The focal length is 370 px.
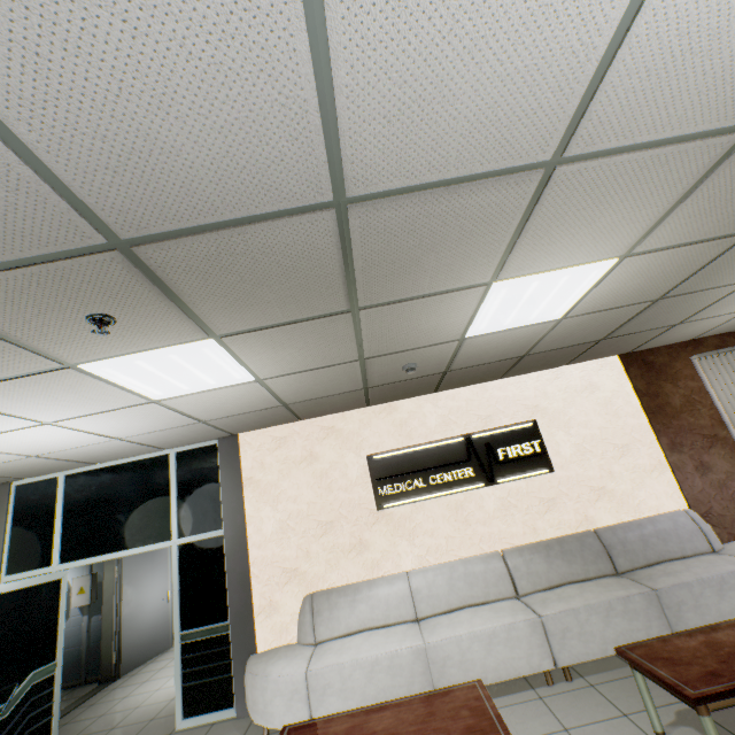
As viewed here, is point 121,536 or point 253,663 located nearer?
point 253,663

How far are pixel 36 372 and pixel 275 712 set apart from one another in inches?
148

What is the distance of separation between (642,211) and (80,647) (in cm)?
1029

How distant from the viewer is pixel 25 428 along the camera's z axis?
136 inches

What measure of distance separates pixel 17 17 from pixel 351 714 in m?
4.07

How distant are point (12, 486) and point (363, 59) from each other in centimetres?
708

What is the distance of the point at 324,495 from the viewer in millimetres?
5047

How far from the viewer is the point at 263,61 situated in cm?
109

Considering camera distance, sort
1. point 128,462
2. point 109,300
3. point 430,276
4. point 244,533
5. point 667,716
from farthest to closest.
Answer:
1. point 128,462
2. point 244,533
3. point 667,716
4. point 430,276
5. point 109,300

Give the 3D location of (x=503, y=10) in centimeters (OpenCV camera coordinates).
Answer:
(41, -106, 109)

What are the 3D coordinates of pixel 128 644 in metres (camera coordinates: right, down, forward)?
(-4.37, 5.06, 6.71)

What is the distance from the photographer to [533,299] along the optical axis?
10.0 feet

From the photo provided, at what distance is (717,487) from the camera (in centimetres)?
491

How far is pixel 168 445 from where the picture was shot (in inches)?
202

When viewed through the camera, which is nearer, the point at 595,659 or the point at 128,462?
the point at 595,659

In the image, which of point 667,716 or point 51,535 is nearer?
point 667,716

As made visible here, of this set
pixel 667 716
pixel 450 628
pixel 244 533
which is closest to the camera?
pixel 667 716

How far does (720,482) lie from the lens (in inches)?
194

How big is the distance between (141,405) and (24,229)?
2.40m

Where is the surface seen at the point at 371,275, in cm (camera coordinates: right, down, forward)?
(2, -56, 224)

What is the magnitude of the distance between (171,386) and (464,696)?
11.1ft

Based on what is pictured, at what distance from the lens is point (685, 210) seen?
2.28 meters

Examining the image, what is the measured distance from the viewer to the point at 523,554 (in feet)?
14.9
